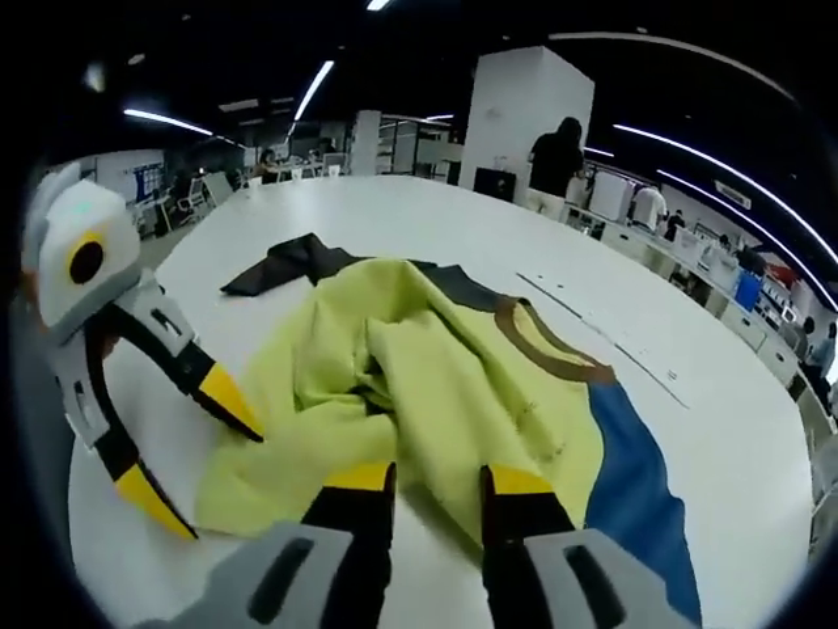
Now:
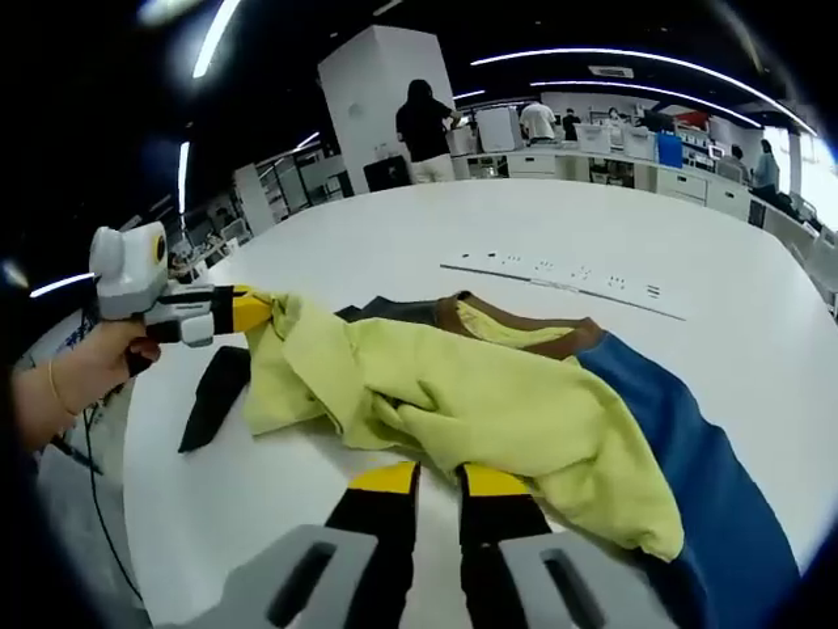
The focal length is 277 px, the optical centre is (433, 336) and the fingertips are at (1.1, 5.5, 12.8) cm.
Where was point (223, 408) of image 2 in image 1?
[285, 276]
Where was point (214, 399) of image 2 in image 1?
[281, 264]
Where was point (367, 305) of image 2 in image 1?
[445, 267]
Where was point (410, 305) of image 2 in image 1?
[478, 286]
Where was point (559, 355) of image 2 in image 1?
[574, 377]
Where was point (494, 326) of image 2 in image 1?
[534, 333]
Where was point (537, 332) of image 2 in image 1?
[564, 353]
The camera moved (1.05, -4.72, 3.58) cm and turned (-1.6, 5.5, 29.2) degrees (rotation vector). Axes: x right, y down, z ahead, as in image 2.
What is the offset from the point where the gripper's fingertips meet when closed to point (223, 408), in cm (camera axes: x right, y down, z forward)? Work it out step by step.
In image 1: (285, 276)
Lens distortion: too large to triangulate
Estimated depth ≈ 22.1 cm
Right of the camera ≈ -22.0 cm
Down from the camera ≈ 7.5 cm
Offset = (right, down, depth) - fingertips = (-22.0, 7.5, 22.1) - (1.1, 5.5, 12.8) = (-23.1, 2.0, 9.3) cm
Would the fingertips close on that exact spot? no
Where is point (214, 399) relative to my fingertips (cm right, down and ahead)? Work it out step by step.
In image 1: (281, 264)
Lens distortion: too large to triangulate
Estimated depth ≈ 22.2 cm
Right of the camera ≈ -23.5 cm
Down from the camera ≈ 6.7 cm
Offset = (right, down, depth) - fingertips = (-23.5, 6.7, 22.2) - (1.1, 5.5, 12.8) = (-24.6, 1.2, 9.4) cm
Would the fingertips close on that exact spot? no
